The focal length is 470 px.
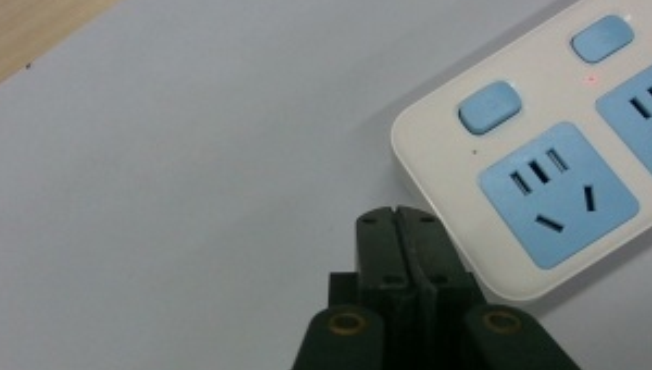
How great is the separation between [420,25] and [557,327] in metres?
0.128

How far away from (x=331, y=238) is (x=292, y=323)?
34 millimetres

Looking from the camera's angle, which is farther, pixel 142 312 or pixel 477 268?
pixel 142 312

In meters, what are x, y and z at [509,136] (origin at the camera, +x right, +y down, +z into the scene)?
(0.057, -0.015, 0.143)

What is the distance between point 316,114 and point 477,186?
3.08 inches

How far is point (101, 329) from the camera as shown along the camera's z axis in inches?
7.25

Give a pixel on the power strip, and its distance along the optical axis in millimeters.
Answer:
[646, 116], 135 millimeters

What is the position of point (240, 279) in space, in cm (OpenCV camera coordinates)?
(-3.2, 3.6, 17.8)

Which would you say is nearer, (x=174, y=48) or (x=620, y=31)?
(x=620, y=31)

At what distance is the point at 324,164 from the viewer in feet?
0.609

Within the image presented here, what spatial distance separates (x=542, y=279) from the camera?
0.419 feet

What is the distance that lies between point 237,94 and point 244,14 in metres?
0.040

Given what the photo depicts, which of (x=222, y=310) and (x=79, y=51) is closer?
(x=222, y=310)

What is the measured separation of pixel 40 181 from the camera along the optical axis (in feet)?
0.697

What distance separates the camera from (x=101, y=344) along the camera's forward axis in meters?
0.182

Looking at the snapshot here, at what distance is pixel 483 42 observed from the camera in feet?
0.616

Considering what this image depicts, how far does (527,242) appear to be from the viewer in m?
0.131

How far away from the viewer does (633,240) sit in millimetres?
153
